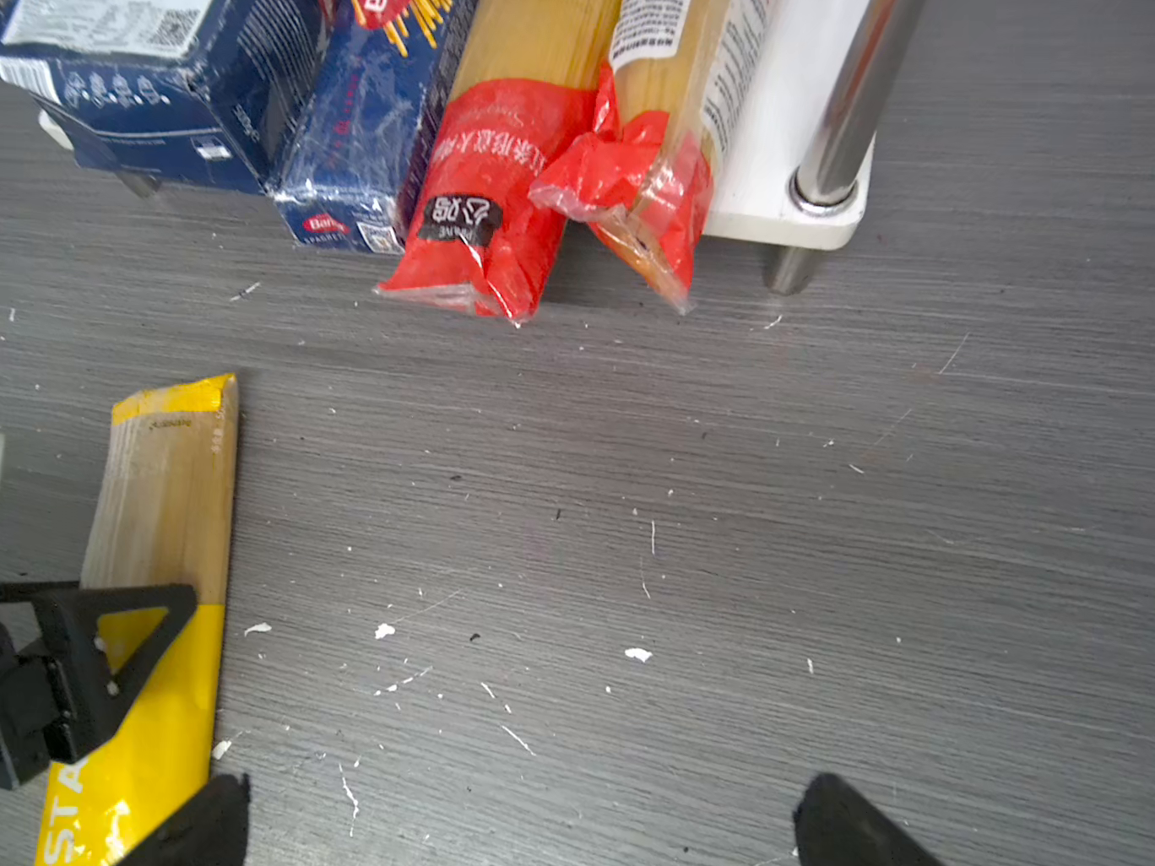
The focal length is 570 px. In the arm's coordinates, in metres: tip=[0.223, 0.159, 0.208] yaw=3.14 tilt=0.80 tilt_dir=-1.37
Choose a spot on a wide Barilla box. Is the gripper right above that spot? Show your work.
Wide Barilla box: at (166, 59)
Where the gripper would land: (607, 716)
Gap right in the picture ≈ -0.179 m
Gap up in the picture ≈ 0.274 m
Picture right, in the arm's axes = (cos(yaw), sin(yaw)) = (cos(3.14), sin(3.14)) = (-1.000, 0.002)
Picture up, in the arm's axes = (-sin(yaw), cos(yaw)) = (-0.002, -1.000)
Move = gap right × picture right + gap up × picture up = -0.179 × (-1.000, 0.002) + 0.274 × (-0.002, -1.000) = (0.178, -0.274) m
Goal = tip + move = (0.223, 0.159) + (0.178, -0.274) = (0.401, -0.115) m
Length of the move = √(0.178² + (-0.274)²) = 0.327 m
Lined up (within 0.02 m)? 0.327 ≥ 0.02, so no
